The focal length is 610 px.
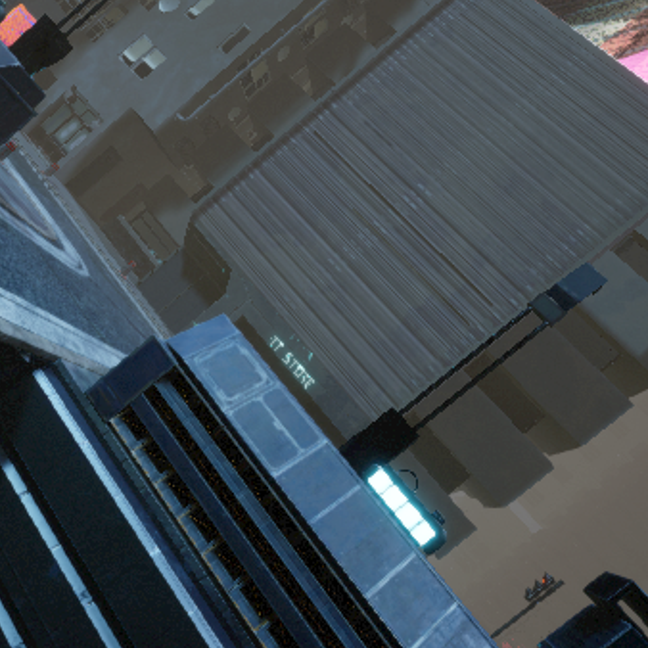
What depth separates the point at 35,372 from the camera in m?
7.10

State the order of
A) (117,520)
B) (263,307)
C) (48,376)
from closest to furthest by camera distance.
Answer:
(117,520), (48,376), (263,307)

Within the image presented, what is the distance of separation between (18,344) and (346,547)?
441 cm

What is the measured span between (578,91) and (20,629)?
1985cm

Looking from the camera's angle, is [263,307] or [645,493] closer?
[263,307]

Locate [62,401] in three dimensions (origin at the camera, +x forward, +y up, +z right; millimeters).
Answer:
(7028, -945, -3192)

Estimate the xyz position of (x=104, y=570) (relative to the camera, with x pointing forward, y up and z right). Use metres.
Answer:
(6.35, -2.72, -2.43)

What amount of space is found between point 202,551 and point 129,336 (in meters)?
7.21

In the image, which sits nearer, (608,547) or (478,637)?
(478,637)

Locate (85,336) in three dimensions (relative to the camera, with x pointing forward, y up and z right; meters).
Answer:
(9.53, -0.21, -3.91)

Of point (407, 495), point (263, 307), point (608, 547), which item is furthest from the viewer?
point (608, 547)

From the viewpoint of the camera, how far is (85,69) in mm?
23977

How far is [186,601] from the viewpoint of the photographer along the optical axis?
623 centimetres

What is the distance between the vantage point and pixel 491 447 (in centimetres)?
1998

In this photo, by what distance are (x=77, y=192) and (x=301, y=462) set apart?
21317 mm

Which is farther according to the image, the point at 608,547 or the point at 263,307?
the point at 608,547

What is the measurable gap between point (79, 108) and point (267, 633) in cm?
2308

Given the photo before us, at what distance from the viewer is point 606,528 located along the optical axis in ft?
253

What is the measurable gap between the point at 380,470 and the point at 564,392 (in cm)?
1355

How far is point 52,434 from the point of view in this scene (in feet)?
22.4

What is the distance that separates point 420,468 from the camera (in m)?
20.0

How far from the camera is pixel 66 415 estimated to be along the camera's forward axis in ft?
22.8

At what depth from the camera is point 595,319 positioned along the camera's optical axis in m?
20.8
